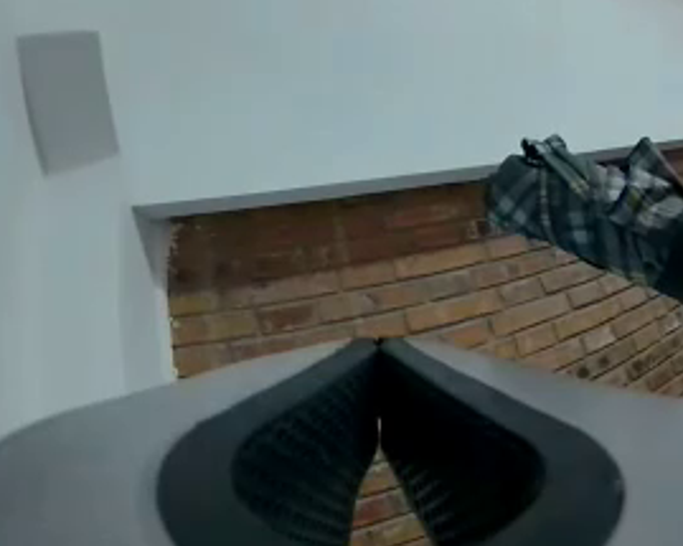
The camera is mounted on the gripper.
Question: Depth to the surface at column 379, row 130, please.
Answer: 0.761 metres

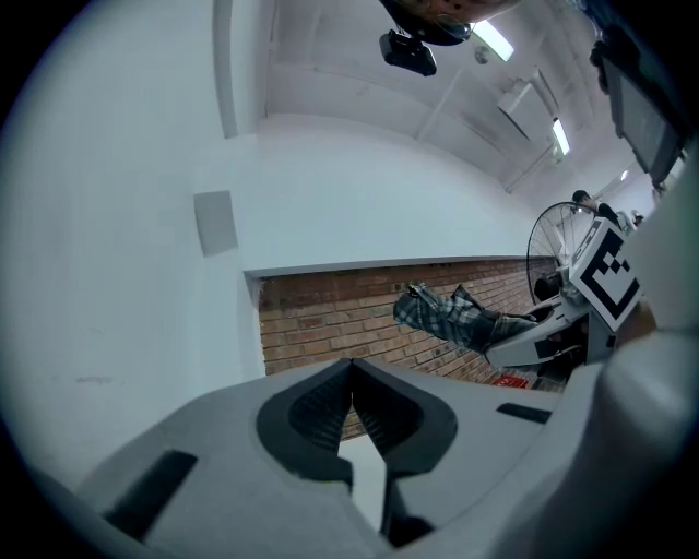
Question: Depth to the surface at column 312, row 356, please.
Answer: 0.689 metres

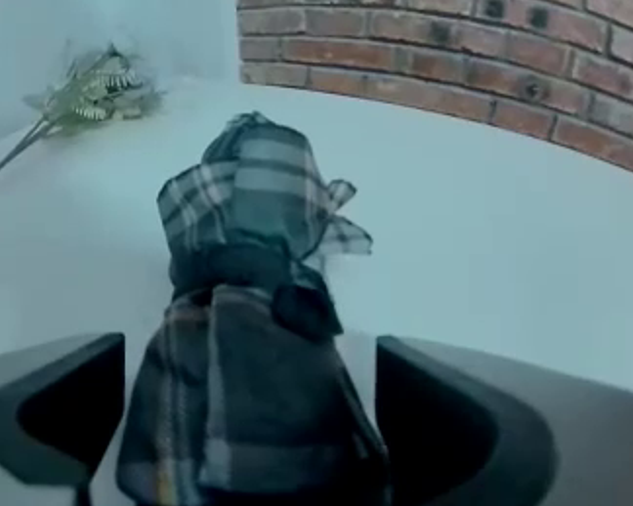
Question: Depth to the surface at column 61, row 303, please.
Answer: 0.122 metres

